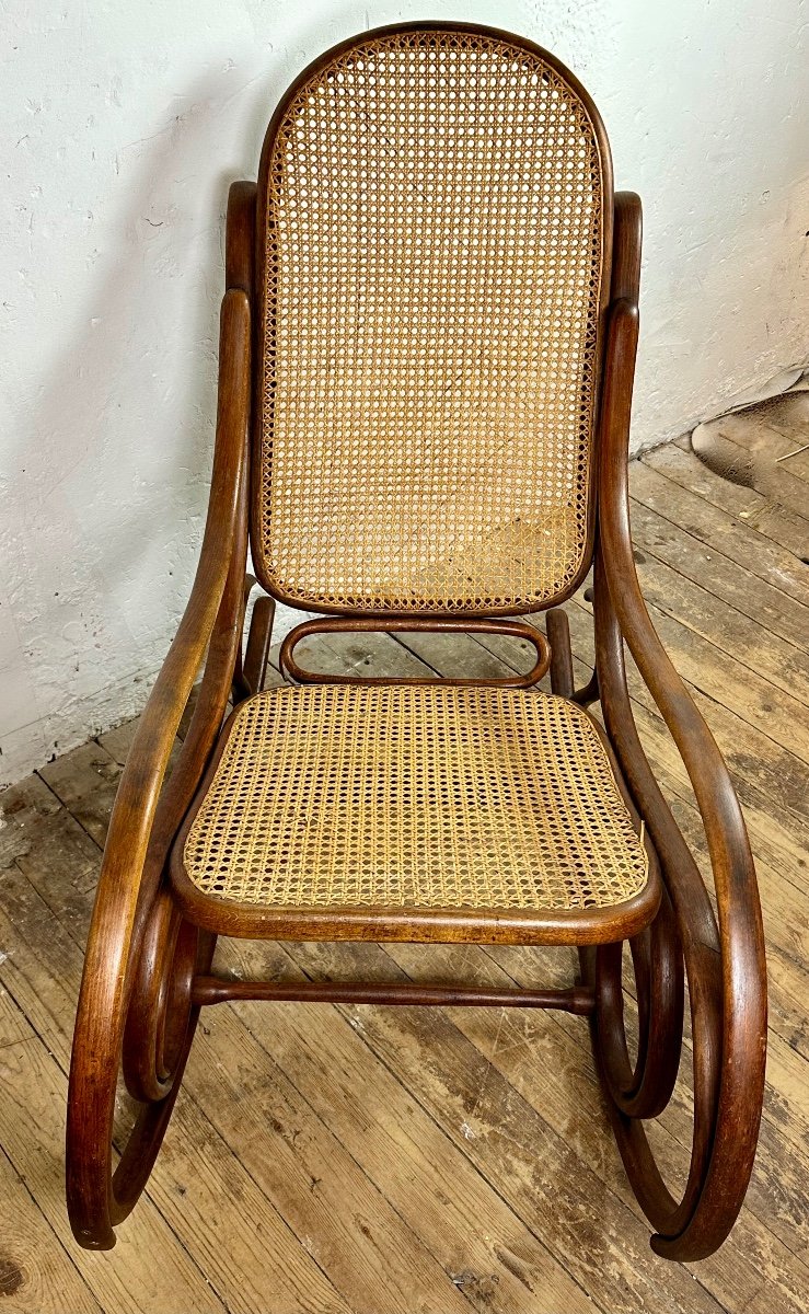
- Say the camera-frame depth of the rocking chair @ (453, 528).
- about 196 cm
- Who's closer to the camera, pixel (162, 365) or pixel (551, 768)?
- pixel (551, 768)
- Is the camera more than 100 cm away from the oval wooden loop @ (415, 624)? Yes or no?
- yes
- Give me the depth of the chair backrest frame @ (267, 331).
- about 188 cm
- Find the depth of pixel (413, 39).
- about 183 cm
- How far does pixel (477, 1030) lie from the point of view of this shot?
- about 196 cm
